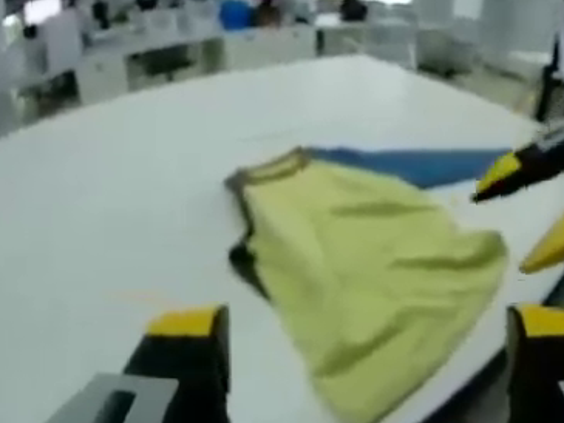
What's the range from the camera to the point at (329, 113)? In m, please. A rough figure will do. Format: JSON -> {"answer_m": 0.76}
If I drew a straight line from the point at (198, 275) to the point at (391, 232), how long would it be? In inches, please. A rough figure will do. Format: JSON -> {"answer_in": 10}
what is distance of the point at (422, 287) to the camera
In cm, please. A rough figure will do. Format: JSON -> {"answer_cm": 34}
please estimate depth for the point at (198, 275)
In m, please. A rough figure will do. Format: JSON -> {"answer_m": 0.39}
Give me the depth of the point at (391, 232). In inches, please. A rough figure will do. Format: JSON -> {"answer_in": 16}
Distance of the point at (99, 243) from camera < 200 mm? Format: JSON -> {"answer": false}
